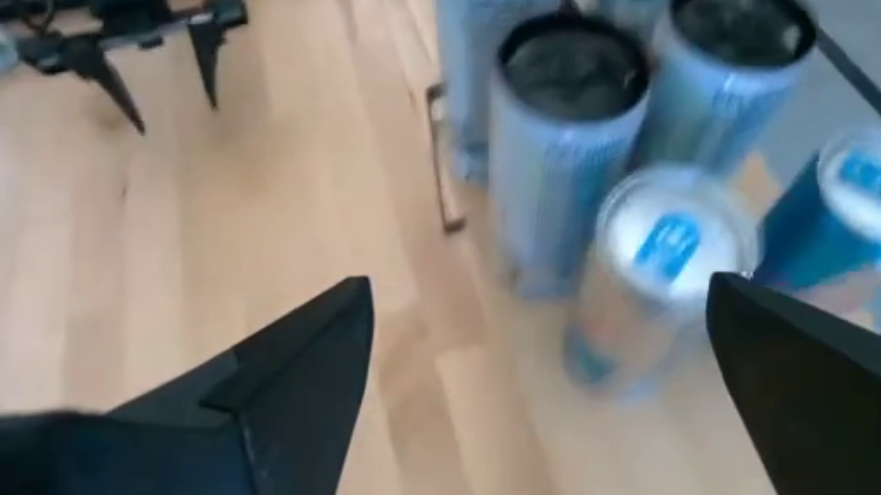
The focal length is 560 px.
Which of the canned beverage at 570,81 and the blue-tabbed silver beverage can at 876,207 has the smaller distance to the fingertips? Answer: The canned beverage is nearest.
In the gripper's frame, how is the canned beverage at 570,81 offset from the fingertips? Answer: The gripper should go 0.7 inches to the right, 1.1 inches up and 4.1 inches forward.
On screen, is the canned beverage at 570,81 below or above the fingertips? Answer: The canned beverage at 570,81 appears above the fingertips in the image.
